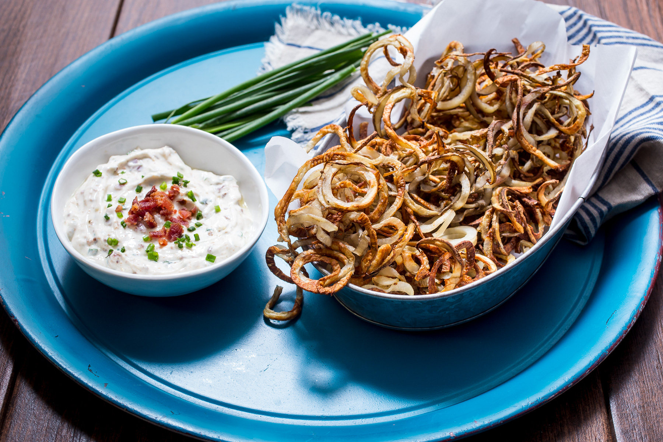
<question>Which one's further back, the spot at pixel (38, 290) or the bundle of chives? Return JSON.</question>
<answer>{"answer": "bundle of chives"}</answer>
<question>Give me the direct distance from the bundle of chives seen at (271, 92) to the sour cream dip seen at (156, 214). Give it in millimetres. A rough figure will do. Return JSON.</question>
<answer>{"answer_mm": 126}</answer>
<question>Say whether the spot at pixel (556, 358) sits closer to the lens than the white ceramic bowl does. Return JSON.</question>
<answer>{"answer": true}</answer>
